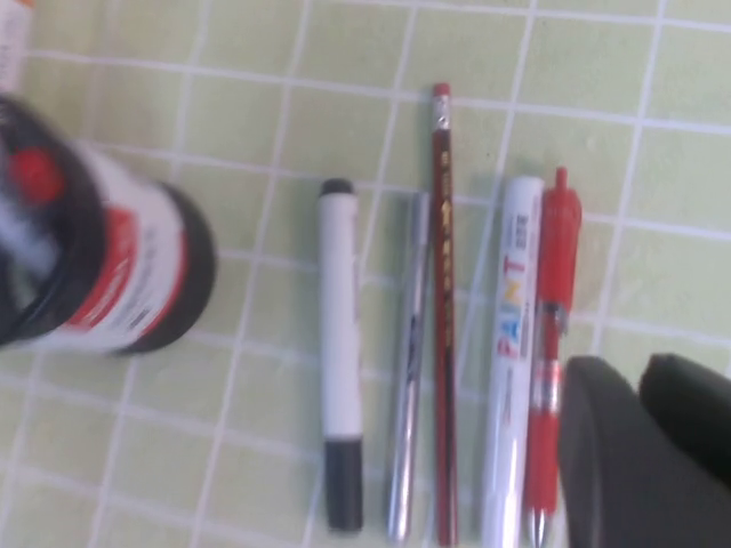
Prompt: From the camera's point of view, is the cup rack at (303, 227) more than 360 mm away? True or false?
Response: no cup rack visible

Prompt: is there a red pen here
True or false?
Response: true

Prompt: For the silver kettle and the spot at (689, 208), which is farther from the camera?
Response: silver kettle not visible

